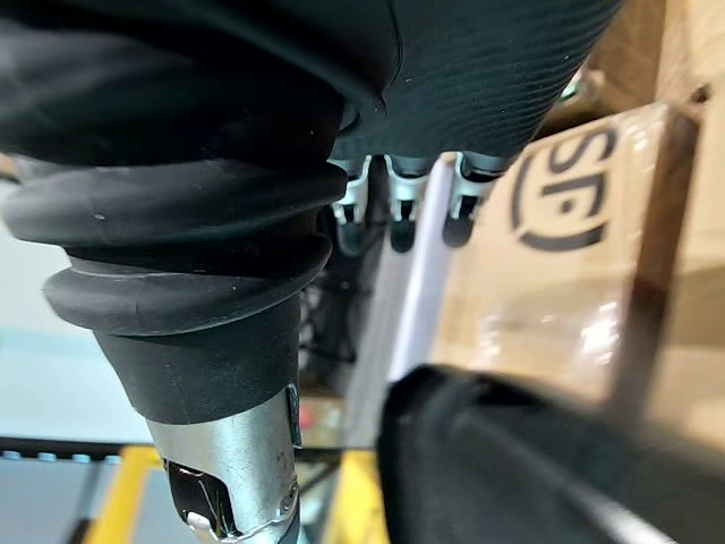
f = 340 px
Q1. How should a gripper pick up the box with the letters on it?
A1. Hold it firmly by opposite sides.

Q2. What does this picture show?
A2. A close view of black, ribbed robot hand parts with metal joints, with brown cardboard boxes and some yellow bars behind them.

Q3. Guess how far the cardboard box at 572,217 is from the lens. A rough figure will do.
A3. 185 millimeters

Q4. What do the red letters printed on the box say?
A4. The letters are black, not red, and they read "SF".

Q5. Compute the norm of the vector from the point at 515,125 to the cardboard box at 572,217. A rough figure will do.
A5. 126 millimeters

